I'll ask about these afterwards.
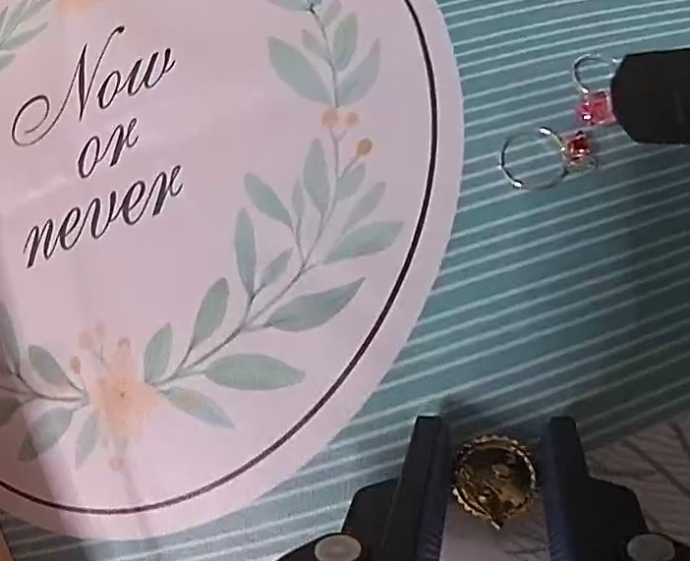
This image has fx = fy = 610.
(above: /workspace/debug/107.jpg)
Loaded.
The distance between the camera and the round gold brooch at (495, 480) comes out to 123 millimeters.
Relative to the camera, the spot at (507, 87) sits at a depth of 145 millimeters.
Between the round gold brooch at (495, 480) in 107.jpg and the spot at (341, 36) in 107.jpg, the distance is 118 millimeters.
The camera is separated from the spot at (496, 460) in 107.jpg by 123 millimeters.
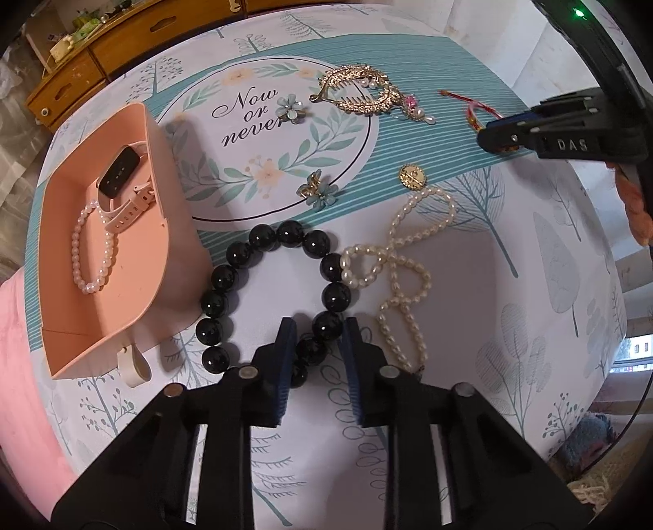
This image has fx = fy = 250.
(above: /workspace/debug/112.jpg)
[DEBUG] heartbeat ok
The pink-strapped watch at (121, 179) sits 149 millimeters from the camera.
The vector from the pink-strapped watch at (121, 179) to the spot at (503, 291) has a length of 297 millimeters.
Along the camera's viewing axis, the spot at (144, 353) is 123 millimeters out.
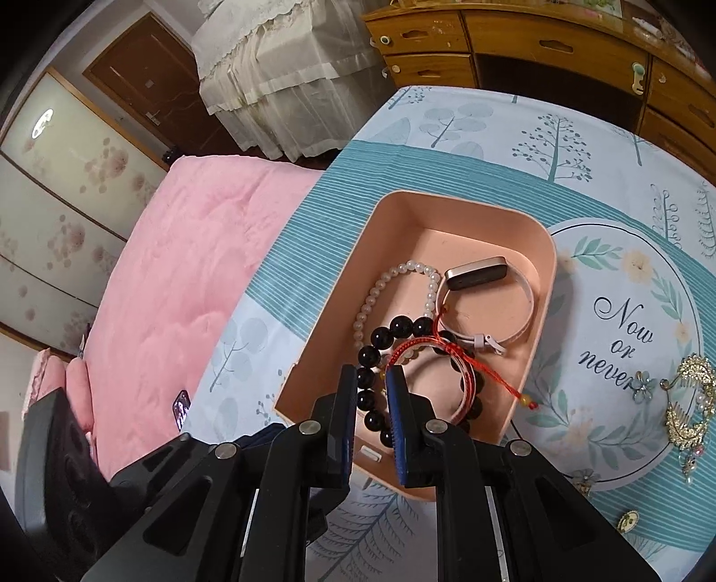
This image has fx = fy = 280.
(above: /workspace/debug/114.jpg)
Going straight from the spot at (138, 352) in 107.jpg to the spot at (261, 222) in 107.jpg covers 45 millimeters.
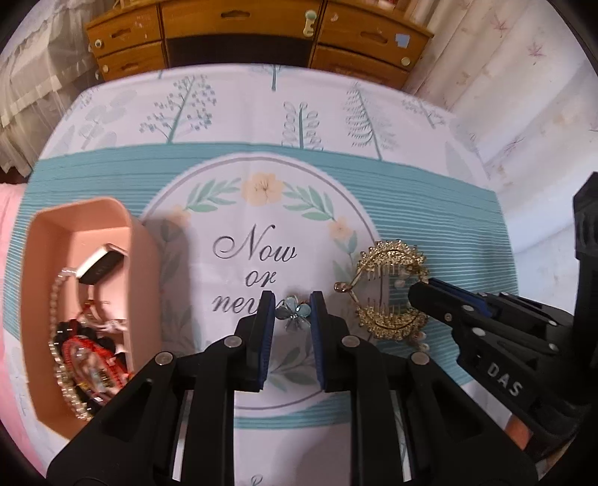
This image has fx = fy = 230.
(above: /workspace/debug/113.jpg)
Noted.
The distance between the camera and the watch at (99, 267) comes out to 120 millimeters.
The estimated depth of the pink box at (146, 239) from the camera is 129 millimeters.
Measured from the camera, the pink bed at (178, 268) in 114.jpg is 645 millimeters away.
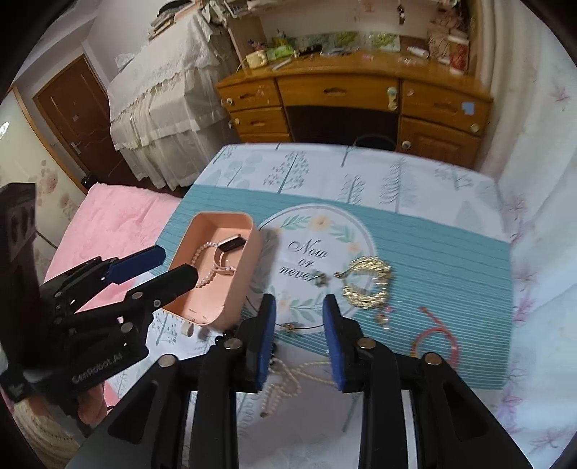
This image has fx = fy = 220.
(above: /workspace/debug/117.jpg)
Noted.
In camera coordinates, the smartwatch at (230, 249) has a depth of 348 millimeters.
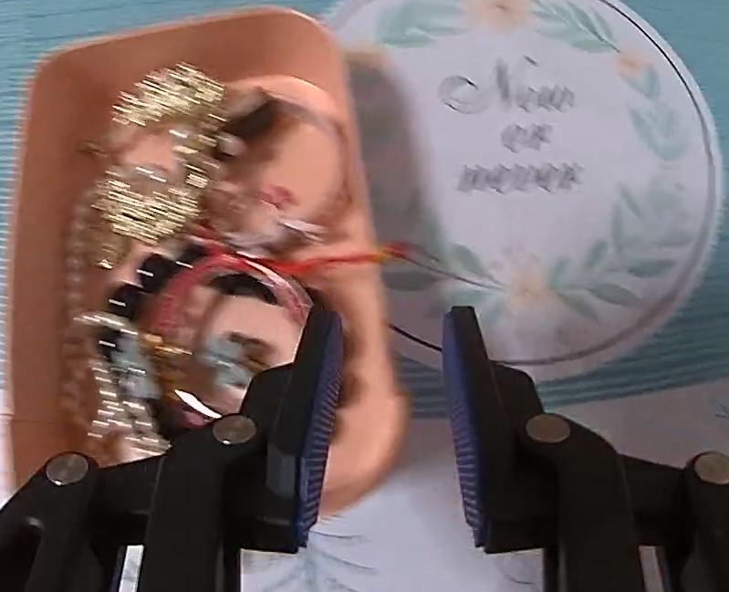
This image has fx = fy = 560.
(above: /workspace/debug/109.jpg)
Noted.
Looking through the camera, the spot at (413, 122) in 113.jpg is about 251 millimeters away.
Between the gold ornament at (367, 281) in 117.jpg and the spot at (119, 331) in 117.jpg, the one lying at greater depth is the gold ornament at (367, 281) in 117.jpg.
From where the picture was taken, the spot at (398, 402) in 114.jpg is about 89 millimeters away.
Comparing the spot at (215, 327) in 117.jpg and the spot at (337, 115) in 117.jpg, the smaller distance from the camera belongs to the spot at (215, 327) in 117.jpg.
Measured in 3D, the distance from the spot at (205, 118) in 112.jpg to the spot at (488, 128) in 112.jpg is 235 millimeters.
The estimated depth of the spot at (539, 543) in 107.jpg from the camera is 122 millimeters.
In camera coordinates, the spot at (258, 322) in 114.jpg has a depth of 261 millimeters.
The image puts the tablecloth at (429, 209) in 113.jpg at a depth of 201 millimeters.
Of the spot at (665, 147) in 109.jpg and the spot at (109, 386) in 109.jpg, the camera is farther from the spot at (665, 147) in 109.jpg.
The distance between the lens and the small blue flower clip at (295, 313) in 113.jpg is 140 millimeters.
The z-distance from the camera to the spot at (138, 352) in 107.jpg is 145 millimeters.
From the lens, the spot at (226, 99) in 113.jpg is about 213 millimeters away.
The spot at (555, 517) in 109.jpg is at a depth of 69 millimeters.
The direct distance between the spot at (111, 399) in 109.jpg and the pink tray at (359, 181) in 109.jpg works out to 116 millimeters.
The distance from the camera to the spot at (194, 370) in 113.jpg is 64 millimeters.
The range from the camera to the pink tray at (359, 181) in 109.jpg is 172 millimeters.
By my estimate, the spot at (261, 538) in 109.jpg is 74 millimeters from the camera.
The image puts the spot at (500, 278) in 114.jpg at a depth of 180 millimeters.
